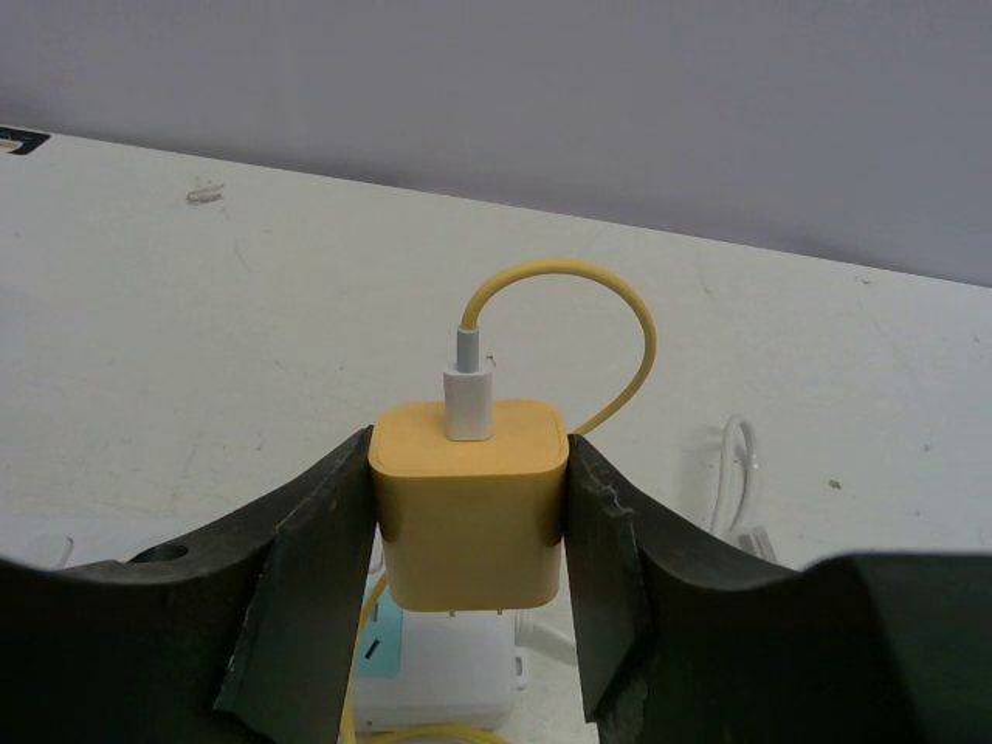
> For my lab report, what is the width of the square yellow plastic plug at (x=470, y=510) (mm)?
38
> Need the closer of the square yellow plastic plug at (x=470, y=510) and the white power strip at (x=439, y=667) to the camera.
square yellow plastic plug
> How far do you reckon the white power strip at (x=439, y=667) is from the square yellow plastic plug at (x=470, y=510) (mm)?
129
